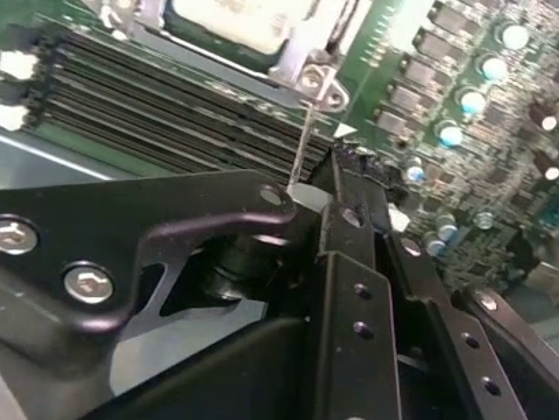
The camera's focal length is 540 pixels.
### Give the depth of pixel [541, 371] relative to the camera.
3.9 inches

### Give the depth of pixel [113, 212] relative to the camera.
3.3 inches

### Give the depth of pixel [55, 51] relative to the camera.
7.5 inches

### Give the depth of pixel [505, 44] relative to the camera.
7.2 inches

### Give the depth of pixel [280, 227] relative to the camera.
4.2 inches

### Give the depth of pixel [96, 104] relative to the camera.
8.1 inches

